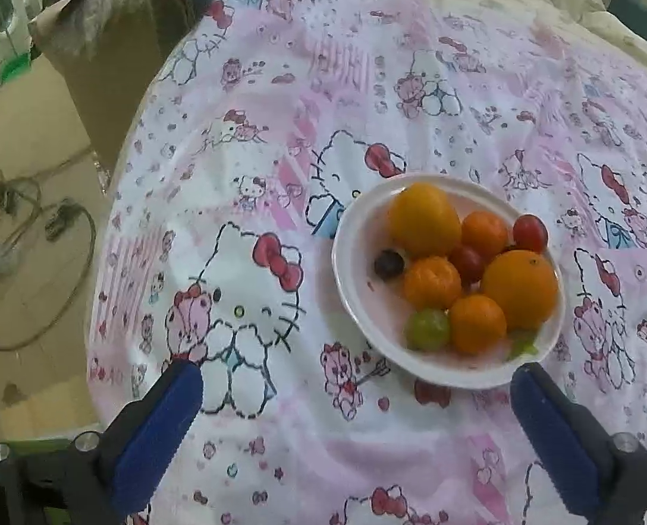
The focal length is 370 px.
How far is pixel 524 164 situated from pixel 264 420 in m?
0.371

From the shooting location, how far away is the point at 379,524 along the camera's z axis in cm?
18.4

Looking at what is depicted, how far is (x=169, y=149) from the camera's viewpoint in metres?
0.346

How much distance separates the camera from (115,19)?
1.589ft

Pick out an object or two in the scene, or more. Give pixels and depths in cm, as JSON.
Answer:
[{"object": "dark grape", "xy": [388, 263], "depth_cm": 27.8}, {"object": "green grape", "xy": [427, 327], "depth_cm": 23.8}, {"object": "white plate", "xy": [353, 287], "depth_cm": 25.8}, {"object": "round table", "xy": [234, 174], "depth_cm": 29.5}]

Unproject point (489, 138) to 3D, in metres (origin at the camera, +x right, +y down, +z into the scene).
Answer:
(0.197, -0.150, 0.390)

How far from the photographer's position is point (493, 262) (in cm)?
26.1

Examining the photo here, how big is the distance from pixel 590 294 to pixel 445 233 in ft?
0.503

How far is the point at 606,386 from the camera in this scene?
0.743 feet

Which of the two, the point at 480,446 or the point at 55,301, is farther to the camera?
the point at 55,301

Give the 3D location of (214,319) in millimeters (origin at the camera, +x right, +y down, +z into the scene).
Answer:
(-74, 38, 237)

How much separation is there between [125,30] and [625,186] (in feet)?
2.788

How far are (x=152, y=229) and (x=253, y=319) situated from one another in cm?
13.5

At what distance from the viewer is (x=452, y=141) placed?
0.358 m

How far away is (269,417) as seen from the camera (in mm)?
208

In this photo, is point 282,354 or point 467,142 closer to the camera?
point 282,354

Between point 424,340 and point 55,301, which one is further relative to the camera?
point 55,301

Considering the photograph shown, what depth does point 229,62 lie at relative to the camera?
1.247 feet
